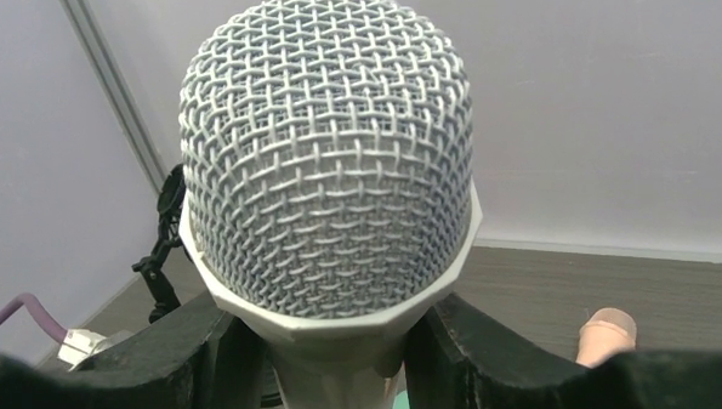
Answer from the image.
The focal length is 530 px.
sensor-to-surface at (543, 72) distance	60.7cm
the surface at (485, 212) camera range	74.7cm
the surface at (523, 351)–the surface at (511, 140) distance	62.1cm
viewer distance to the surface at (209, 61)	7.6cm
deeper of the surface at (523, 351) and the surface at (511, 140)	the surface at (511, 140)
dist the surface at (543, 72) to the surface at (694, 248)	28.3cm
